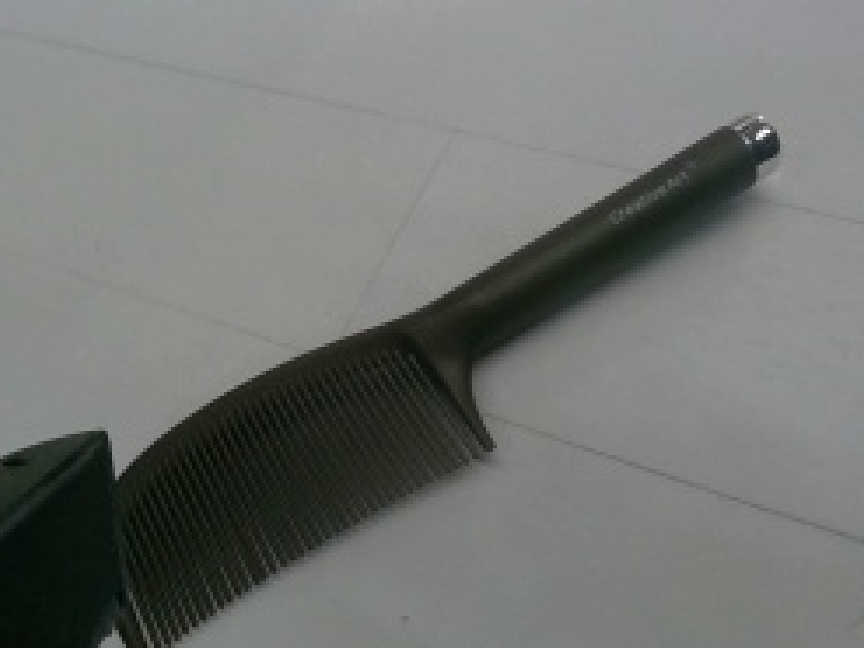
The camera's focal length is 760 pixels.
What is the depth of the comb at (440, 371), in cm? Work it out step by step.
Actual size ~ 4.3 cm
Edge pixels: (407, 316), (488, 451)
Apparent size = sqrt((488 - 407)**2 + (451 - 316)**2) = 157 px
Distance from the camera = focal length * actual size / apparent size = 760 * 4.3 / 157 = 20.8 cm
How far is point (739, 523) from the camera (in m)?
0.19
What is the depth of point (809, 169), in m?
0.23
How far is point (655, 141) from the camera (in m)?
0.24
